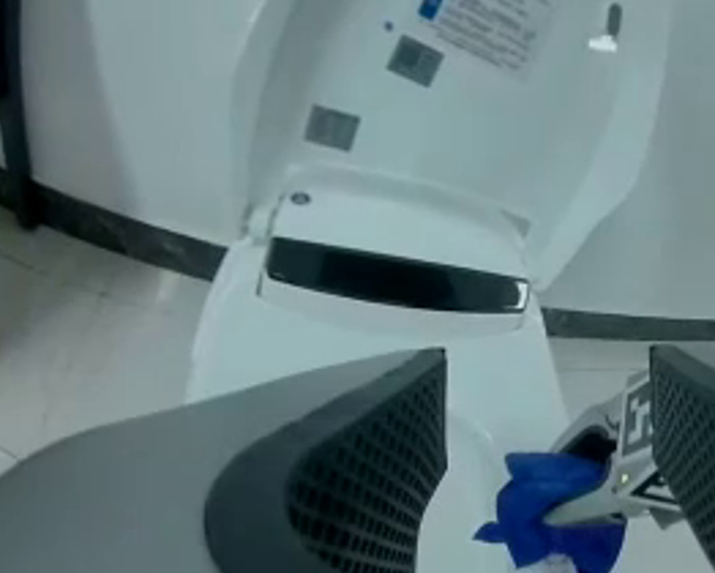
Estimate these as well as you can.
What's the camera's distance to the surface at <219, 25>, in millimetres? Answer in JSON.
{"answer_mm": 428}
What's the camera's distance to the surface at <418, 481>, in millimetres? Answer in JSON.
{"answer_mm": 123}
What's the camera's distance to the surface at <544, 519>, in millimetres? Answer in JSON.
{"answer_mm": 373}
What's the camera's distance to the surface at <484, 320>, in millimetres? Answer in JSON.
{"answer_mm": 510}
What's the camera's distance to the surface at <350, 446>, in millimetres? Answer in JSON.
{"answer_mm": 94}
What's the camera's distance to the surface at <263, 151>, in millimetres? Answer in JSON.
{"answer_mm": 461}
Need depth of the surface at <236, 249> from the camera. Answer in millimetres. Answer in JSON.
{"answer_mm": 524}
